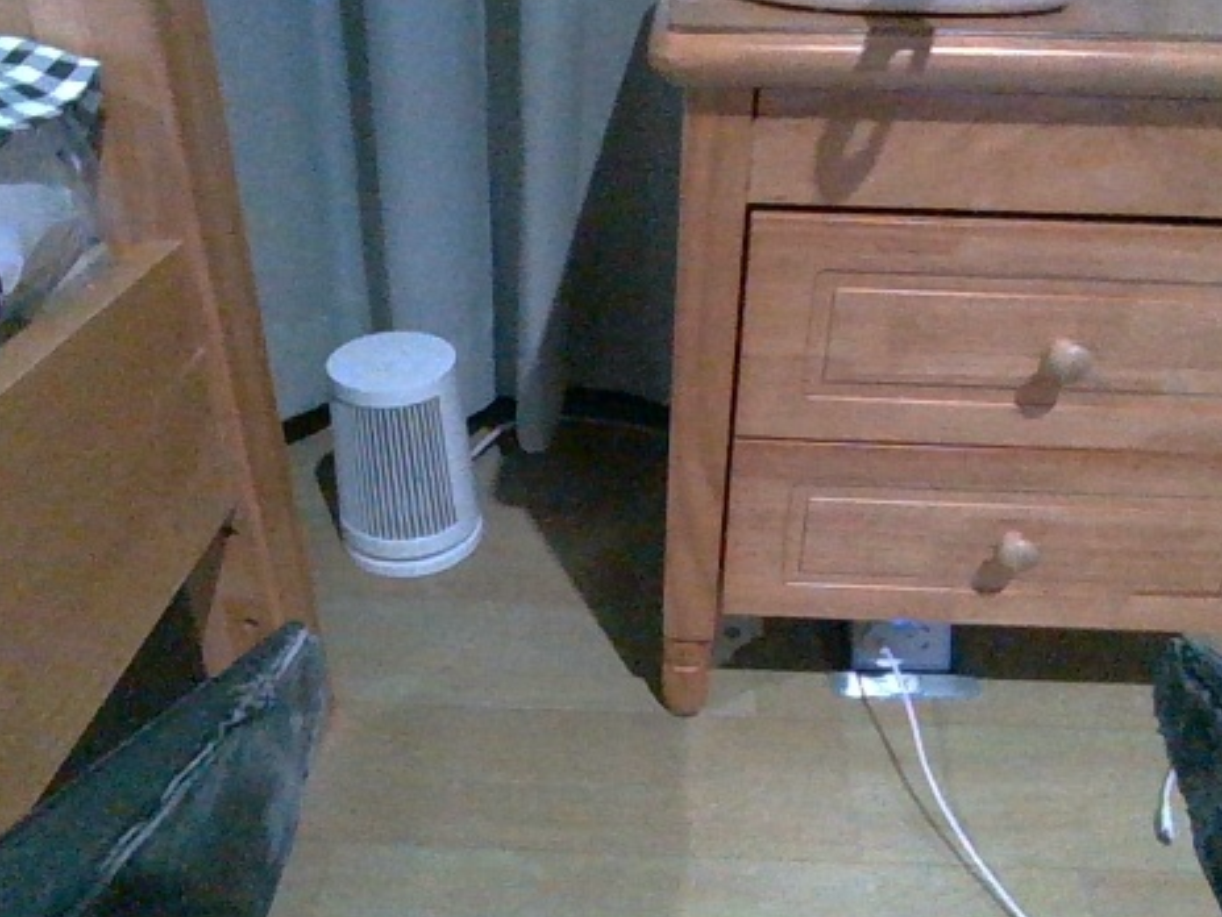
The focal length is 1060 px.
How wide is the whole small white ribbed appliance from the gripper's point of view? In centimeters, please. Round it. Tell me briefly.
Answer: About 12 cm, judging by the image.
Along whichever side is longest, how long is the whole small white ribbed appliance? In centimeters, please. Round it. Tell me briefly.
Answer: Best guess, 22 cm.
